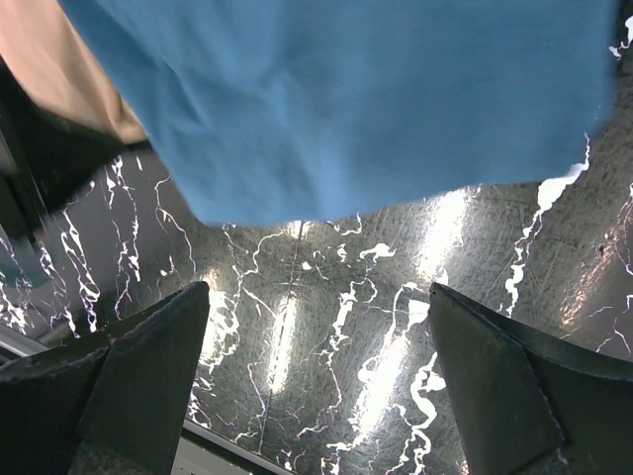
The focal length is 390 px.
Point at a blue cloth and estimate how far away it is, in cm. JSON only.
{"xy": [409, 78], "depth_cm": 18.2}
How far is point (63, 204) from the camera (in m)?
0.230
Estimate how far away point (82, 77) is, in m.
0.249
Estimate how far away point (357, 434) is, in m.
0.333
